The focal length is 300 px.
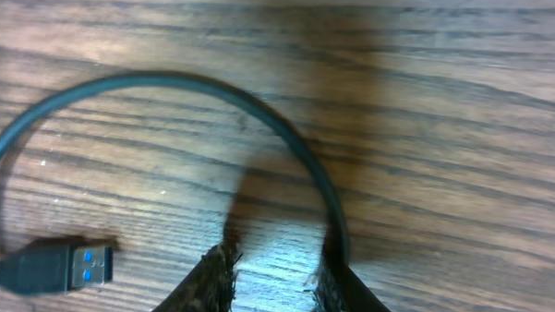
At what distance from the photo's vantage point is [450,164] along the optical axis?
0.081m

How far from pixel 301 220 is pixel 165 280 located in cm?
5.7

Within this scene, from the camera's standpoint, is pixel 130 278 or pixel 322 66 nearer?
pixel 322 66

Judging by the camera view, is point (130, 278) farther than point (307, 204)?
Yes

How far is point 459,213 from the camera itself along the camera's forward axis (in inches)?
3.37

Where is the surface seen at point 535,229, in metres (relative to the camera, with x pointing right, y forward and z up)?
(0.073, 0.084, -0.021)

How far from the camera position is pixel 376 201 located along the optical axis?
0.088 meters

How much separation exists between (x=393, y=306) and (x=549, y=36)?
8.8 centimetres

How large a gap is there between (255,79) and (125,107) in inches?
1.57

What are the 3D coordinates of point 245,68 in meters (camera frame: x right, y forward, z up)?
(-0.009, 0.079, 0.023)

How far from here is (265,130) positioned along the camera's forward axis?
84mm

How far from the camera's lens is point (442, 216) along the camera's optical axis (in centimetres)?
8.7

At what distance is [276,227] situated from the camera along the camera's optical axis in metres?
0.095

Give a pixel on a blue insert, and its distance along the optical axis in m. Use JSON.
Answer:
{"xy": [87, 275], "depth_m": 0.102}

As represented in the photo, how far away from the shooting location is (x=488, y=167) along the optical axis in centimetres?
8.0

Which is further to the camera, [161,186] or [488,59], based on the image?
[161,186]

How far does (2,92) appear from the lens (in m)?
0.091
